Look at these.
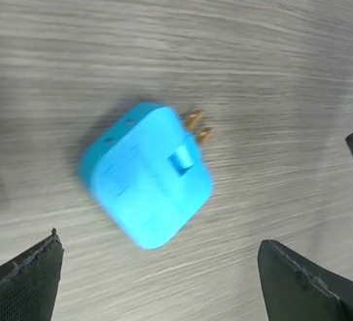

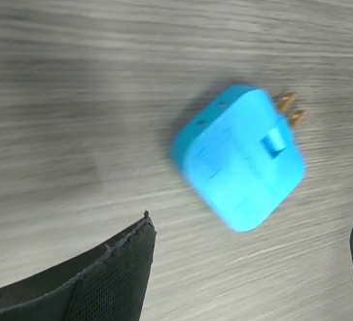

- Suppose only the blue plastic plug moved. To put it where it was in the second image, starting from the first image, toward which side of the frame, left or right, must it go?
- right
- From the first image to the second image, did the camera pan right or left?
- left
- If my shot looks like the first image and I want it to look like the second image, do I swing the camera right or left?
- left
